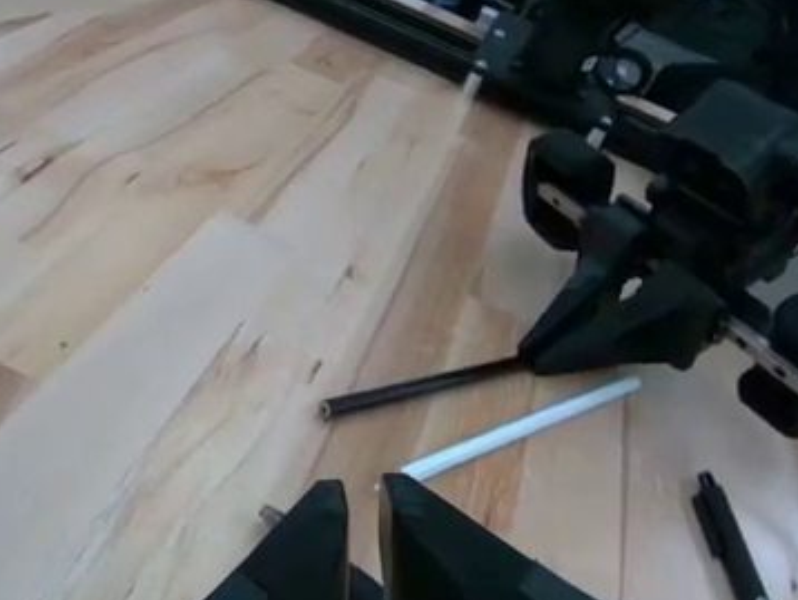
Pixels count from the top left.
end effector to the black pen located at column 714, row 507 axial (inches) = 6.7
finger alignment to the black pen located at column 714, row 507 (inches) = right: 6.6 and down: 3.9
left/right shift for the white pencil (inches) = right: 4.2
